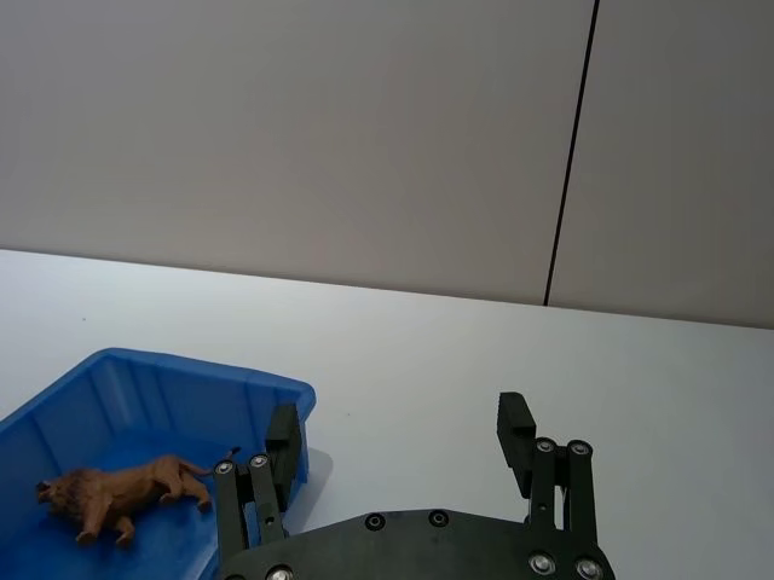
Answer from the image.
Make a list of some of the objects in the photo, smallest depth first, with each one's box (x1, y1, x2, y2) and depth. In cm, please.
1. brown lion figurine: [36, 456, 212, 547], 28.7 cm
2. blue plastic bin: [0, 349, 316, 580], 36.9 cm

